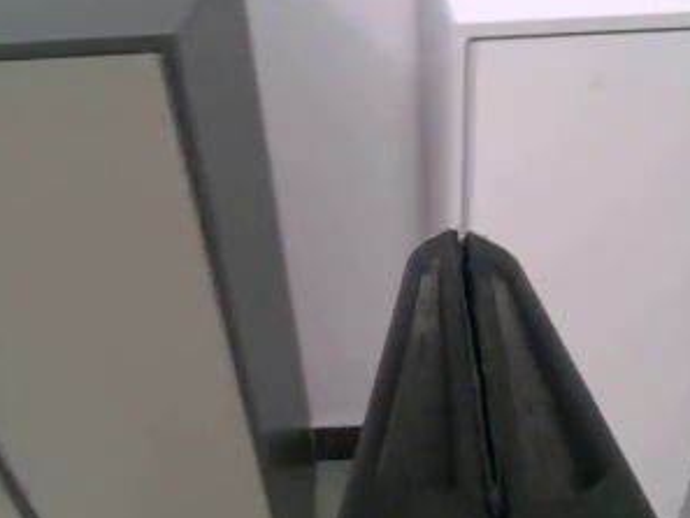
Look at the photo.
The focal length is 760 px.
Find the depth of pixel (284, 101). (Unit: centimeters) Roughly 76.5 cm from the viewpoint.
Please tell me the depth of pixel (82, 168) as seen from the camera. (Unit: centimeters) It's about 51.5 cm away.
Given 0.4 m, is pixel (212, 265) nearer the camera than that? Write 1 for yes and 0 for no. 0
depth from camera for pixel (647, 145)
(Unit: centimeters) It's about 49.0 cm away.
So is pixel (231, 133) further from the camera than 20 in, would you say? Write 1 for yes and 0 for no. 1
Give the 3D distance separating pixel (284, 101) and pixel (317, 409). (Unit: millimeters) roughly 455 mm
